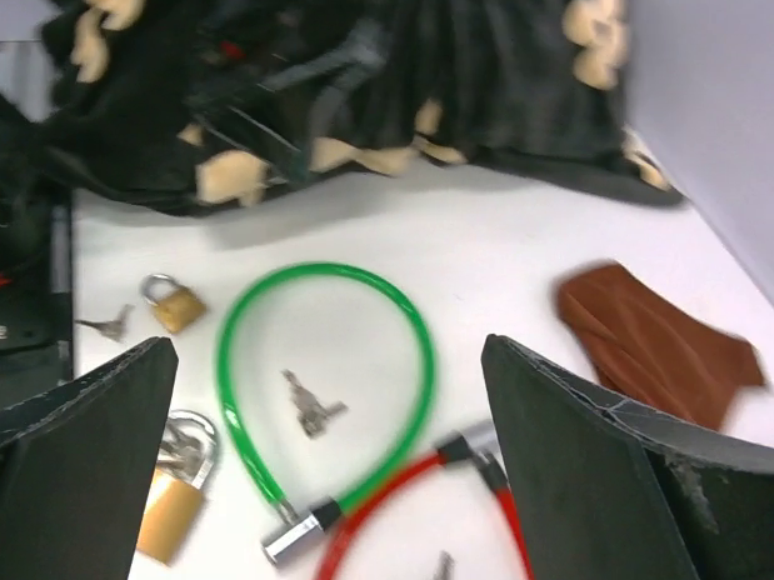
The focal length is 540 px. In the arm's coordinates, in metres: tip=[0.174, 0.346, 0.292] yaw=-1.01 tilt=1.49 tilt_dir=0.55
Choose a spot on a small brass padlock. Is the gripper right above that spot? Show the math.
Small brass padlock: pixel (179, 308)
Going straight down, the gripper lands at: (267, 535)
Offset right in the image ≈ -0.087 m
Offset up in the image ≈ 0.173 m
Image right, in the arm's axes = (cos(yaw), sin(yaw)) = (cos(-1.01), sin(-1.01)) = (0.532, -0.847)
Image up, in the arm's axes = (-sin(yaw), cos(yaw)) = (0.847, 0.532)
Move = offset right * image right + offset up * image up = -0.087 * (0.532, -0.847) + 0.173 * (0.847, 0.532) = (0.100, 0.166) m
Goal = tip + move = (0.174, 0.346) + (0.100, 0.166) = (0.274, 0.512) m
Length of the move = sqrt(0.100^2 + 0.166^2) = 0.194 m
Lined up (within 0.02 m)? 0.194 >= 0.02, so no
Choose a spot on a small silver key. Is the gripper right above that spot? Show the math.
Small silver key: pixel (113, 328)
Going straight down, the gripper lands at: (267, 535)
Offset right in the image ≈ -0.141 m
Offset up in the image ≈ 0.156 m
Image right, in the arm's axes = (cos(yaw), sin(yaw)) = (cos(-1.01), sin(-1.01)) = (0.532, -0.847)
Image up, in the arm's axes = (-sin(yaw), cos(yaw)) = (0.847, 0.532)
Move = offset right * image right + offset up * image up = -0.141 * (0.532, -0.847) + 0.156 * (0.847, 0.532) = (0.057, 0.202) m
Goal = tip + move = (0.174, 0.346) + (0.057, 0.202) = (0.231, 0.548) m
Length of the move = sqrt(0.057^2 + 0.202^2) = 0.210 m
Lined up (within 0.02 m)? 0.210 >= 0.02, so no
